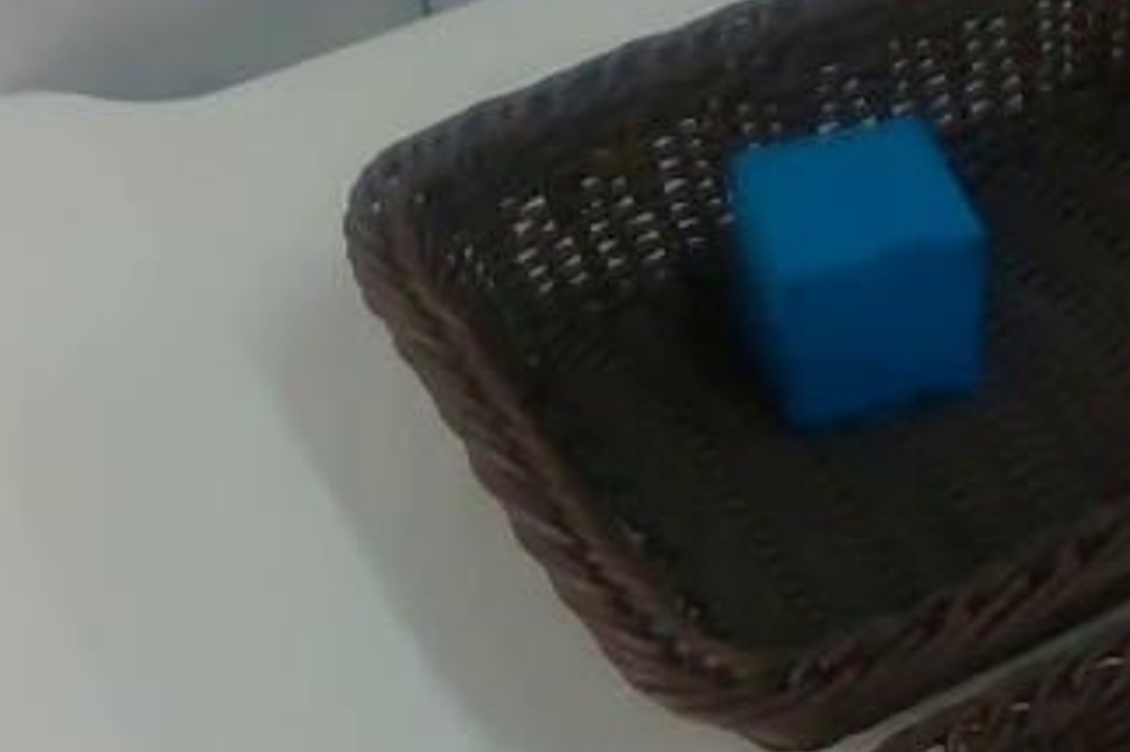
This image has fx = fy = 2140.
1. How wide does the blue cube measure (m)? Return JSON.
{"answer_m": 0.061}
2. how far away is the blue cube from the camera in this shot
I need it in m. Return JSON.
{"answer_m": 0.504}
